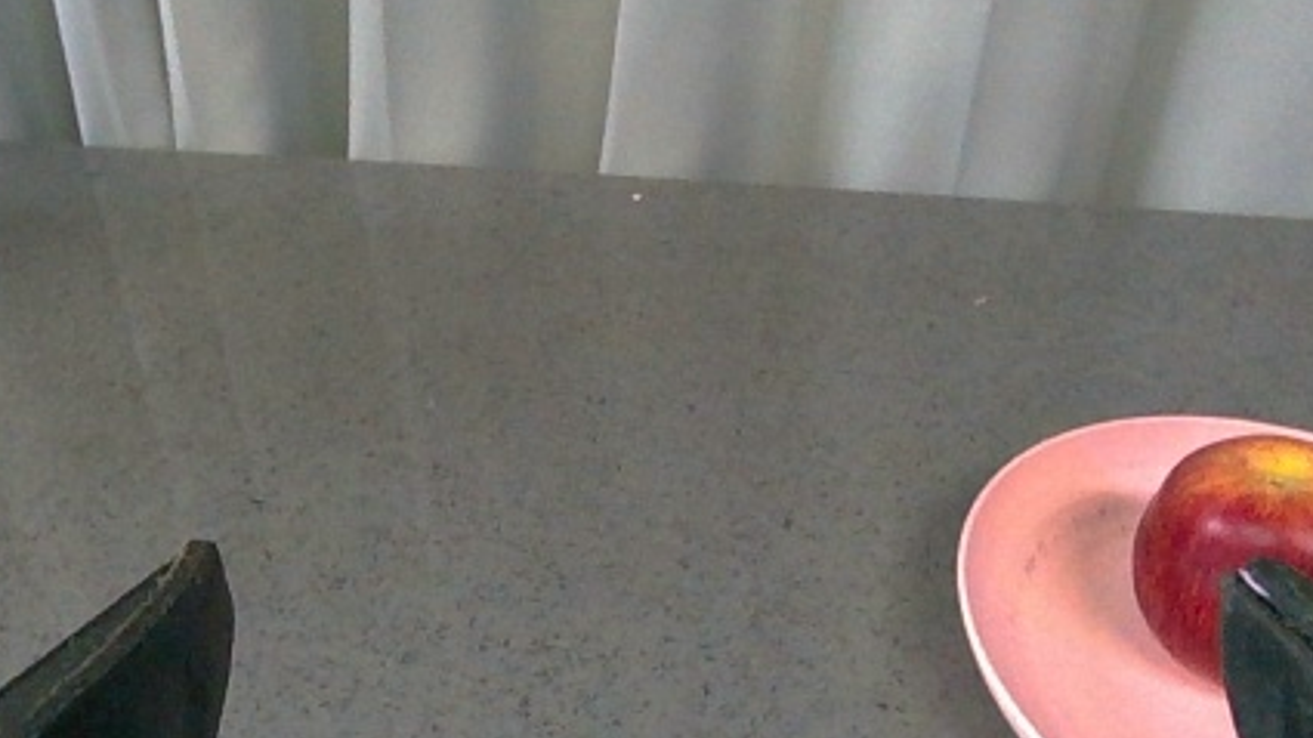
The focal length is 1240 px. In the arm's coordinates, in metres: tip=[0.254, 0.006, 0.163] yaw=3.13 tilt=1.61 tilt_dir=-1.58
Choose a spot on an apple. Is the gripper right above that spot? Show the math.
Apple: pixel (1292, 501)
Where the gripper would land: below the image
Offset right in the image: about 0.203 m
Offset up in the image: about 0.223 m
Image right, in the arm's axes = (cos(yaw), sin(yaw)) = (cos(3.13), sin(3.13)) = (-1.000, 0.012)
Image up, in the arm's axes = (-sin(yaw), cos(yaw)) = (-0.012, -1.000)
Move = offset right * image right + offset up * image up = 0.203 * (-1.000, 0.012) + 0.223 * (-0.012, -1.000) = (-0.206, -0.221) m
Goal = tip + move = (0.254, 0.006) + (-0.206, -0.221) = (0.048, -0.215) m
Length of the move = sqrt((-0.206)^2 + (-0.221)^2) = 0.302 m
Lined up (within 0.02 m)? 0.302 >= 0.02, so no
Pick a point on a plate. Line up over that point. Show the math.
Plate: pixel (1129, 733)
Where the gripper would land: below the image
Offset right in the image: about 0.161 m
Offset up in the image: about 0.199 m
Image right, in the arm's axes = (cos(yaw), sin(yaw)) = (cos(3.13), sin(3.13)) = (-1.000, 0.012)
Image up, in the arm's axes = (-sin(yaw), cos(yaw)) = (-0.012, -1.000)
Move = offset right * image right + offset up * image up = 0.161 * (-1.000, 0.012) + 0.199 * (-0.012, -1.000) = (-0.163, -0.197) m
Goal = tip + move = (0.254, 0.006) + (-0.163, -0.197) = (0.091, -0.191) m
Length of the move = sqrt((-0.163)^2 + (-0.197)^2) = 0.256 m
Lined up before moving (within 0.02 m)? 0.256 >= 0.02, so no
